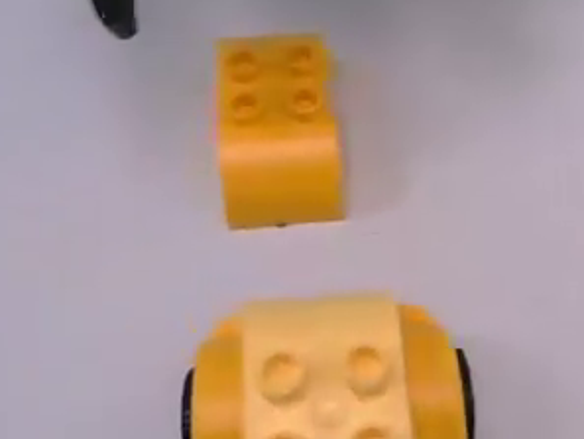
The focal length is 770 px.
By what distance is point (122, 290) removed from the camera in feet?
0.684

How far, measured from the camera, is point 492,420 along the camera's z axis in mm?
180

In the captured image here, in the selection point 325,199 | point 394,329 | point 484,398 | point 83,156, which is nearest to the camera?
point 394,329

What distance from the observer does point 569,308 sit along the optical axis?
0.193 m

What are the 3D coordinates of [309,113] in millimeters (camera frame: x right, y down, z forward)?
(5, -28, 206)

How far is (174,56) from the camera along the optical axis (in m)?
0.253

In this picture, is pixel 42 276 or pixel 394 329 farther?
pixel 42 276

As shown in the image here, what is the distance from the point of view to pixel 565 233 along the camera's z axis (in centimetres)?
20.5

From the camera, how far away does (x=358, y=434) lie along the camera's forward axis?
5.50 inches

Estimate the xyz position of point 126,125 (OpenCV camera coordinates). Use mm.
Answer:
(-48, -28, 239)

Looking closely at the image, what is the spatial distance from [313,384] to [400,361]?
0.057 feet

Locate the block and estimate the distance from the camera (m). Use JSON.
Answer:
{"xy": [282, 142], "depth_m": 0.204}

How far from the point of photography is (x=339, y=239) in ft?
0.692

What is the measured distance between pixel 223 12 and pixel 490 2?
0.089 m

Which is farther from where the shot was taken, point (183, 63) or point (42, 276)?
point (183, 63)

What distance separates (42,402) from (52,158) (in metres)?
0.075

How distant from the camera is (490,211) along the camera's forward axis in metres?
0.211

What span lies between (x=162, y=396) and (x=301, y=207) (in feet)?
0.199
